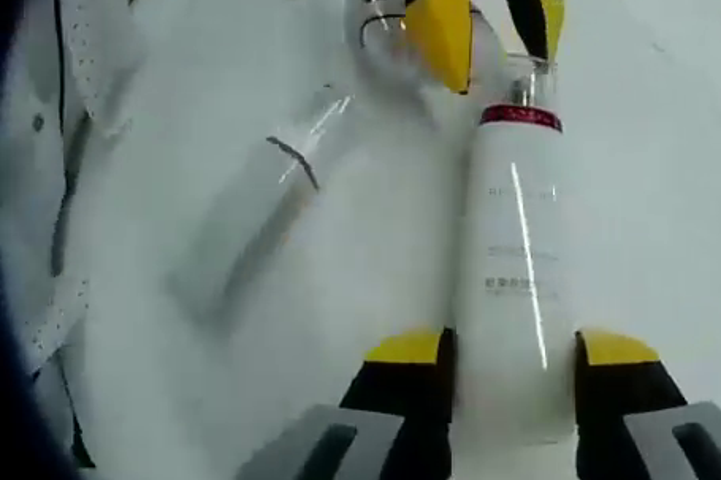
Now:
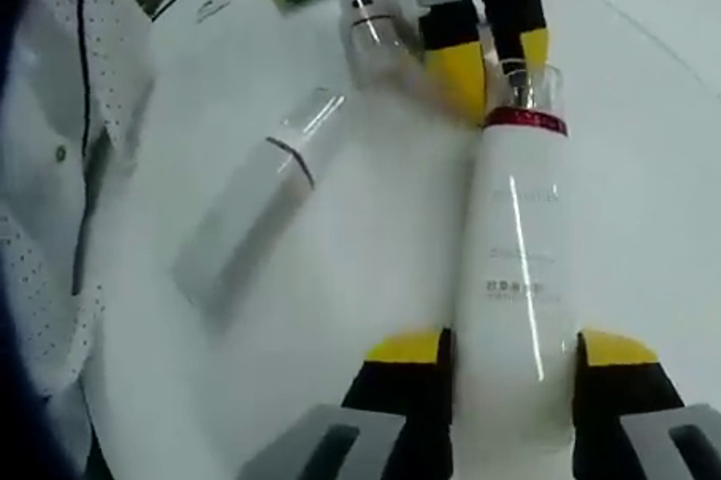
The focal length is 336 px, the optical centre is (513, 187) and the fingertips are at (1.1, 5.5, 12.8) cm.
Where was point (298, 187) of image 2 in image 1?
[302, 193]
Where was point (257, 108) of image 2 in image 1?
[258, 102]
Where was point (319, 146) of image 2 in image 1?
[325, 149]
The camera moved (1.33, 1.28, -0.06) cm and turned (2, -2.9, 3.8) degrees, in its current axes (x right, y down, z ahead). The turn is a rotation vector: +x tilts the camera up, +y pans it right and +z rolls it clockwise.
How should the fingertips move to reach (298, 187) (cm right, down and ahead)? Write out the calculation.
In image 1: (302, 193)
Lens distortion: too large to triangulate
Depth ≈ 13.7 cm
Right of the camera ≈ -10.3 cm
Down from the camera ≈ 0.0 cm
From the fingertips = (right, down, depth) − fingertips = (-10.3, 0.0, 13.7) − (1.1, 5.5, 12.8) = (-11.4, -5.5, 0.9) cm
Would the fingertips close on that exact spot? no
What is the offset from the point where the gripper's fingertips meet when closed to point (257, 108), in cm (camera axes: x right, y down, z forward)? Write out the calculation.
In image 1: (258, 102)
Lens distortion: too large to triangulate
Depth ≈ 17.2 cm
Right of the camera ≈ -17.1 cm
Down from the camera ≈ -5.3 cm
From the fingertips = (right, down, depth) − fingertips = (-17.1, -5.3, 17.2) − (1.1, 5.5, 12.8) = (-18.2, -10.8, 4.4) cm
Would the fingertips close on that exact spot? no
